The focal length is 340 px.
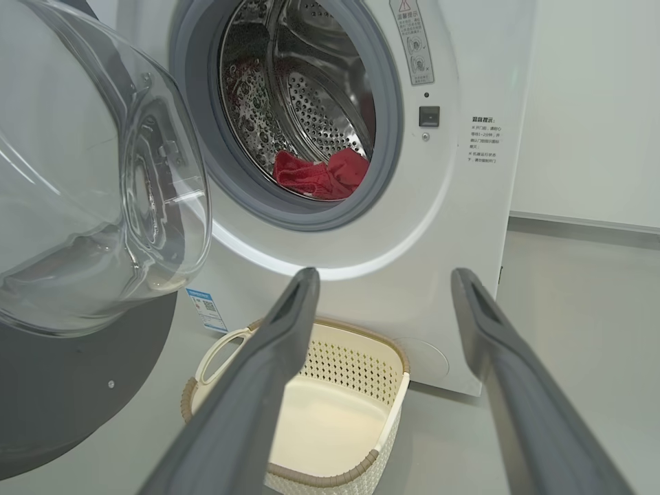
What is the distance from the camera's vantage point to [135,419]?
59.6 centimetres

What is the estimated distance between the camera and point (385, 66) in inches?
12.85

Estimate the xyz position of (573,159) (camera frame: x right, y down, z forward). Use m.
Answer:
(0.602, -0.221, 0.767)

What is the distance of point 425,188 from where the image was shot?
376mm

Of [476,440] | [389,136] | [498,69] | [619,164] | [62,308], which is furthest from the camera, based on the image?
[619,164]

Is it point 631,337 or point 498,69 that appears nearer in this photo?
point 498,69

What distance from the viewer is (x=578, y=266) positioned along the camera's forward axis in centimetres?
77.4

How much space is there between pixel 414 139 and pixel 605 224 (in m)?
0.79

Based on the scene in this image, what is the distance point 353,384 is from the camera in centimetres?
56.0

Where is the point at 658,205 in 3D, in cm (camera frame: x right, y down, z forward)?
(80.7, -10.5, 72.6)

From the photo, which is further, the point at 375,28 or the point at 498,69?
the point at 375,28

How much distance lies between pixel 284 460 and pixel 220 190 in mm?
404

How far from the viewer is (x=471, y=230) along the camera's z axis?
36.1 centimetres

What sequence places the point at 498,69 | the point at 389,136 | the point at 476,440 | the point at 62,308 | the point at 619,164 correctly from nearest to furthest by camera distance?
the point at 62,308 → the point at 498,69 → the point at 389,136 → the point at 476,440 → the point at 619,164

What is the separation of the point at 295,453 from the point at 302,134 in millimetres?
645

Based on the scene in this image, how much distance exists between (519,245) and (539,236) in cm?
7.6

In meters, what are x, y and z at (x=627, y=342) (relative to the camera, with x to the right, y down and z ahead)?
(0.565, 0.182, 0.572)

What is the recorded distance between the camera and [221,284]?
0.61 meters

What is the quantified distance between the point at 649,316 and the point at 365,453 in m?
0.64

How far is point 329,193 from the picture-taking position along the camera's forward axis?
21.17 inches

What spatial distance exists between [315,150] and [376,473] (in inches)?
25.90

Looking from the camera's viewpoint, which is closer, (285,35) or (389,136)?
(389,136)

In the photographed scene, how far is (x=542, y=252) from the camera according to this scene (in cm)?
84.0
